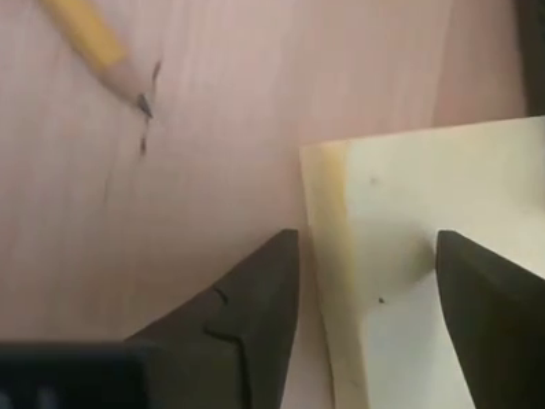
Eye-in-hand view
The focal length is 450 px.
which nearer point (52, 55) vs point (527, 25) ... Point (52, 55).
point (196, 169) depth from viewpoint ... 10.2 cm.
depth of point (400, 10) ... 11.6 cm.
